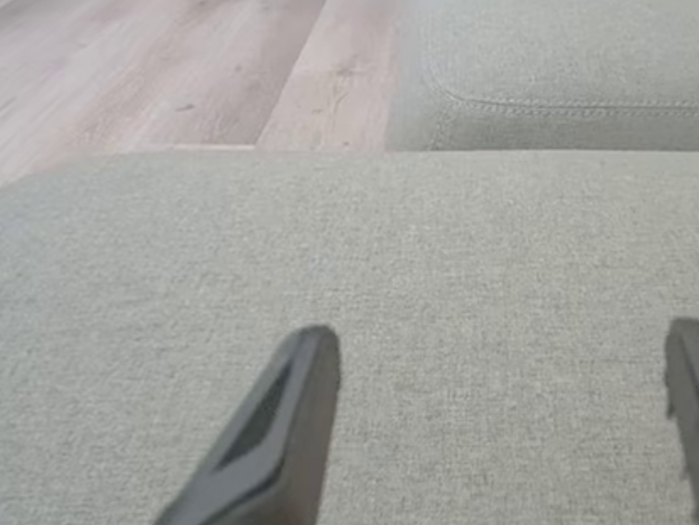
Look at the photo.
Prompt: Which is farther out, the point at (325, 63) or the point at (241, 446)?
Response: The point at (325, 63).

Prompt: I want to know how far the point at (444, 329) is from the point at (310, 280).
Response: 2.7 in.

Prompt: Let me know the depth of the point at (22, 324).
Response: 13.8 in.

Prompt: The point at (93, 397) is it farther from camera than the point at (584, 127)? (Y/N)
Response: N.

